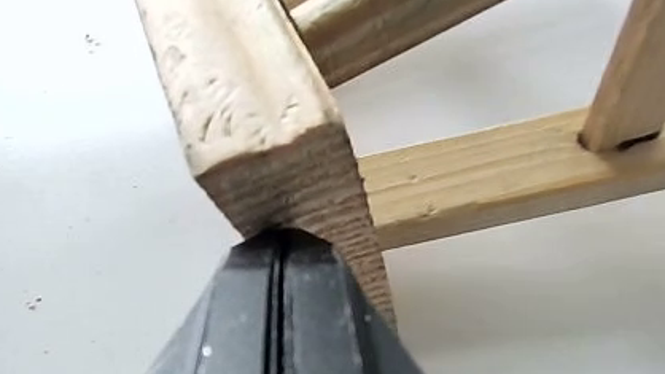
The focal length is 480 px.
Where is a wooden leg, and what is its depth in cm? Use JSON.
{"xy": [261, 128], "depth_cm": 8.0}
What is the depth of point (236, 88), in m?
0.084
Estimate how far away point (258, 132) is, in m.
0.080
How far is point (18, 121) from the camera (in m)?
0.262
